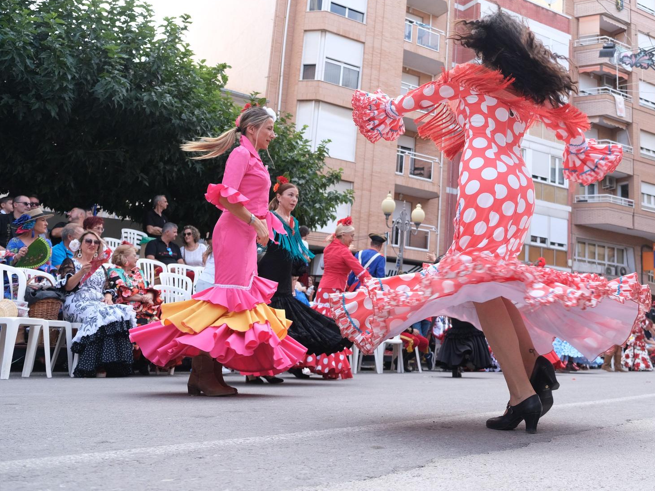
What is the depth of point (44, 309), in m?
7.21
